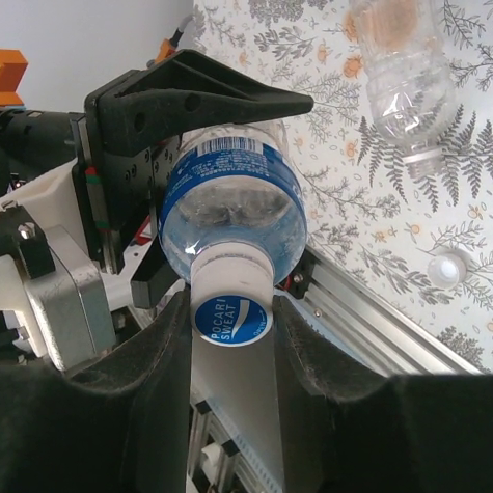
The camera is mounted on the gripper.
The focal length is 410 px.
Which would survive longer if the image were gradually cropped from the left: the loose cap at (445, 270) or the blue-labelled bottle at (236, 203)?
the loose cap
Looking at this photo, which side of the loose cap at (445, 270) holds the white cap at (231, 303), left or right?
left
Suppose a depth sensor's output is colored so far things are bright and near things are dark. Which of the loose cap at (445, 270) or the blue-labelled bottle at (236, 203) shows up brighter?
the loose cap
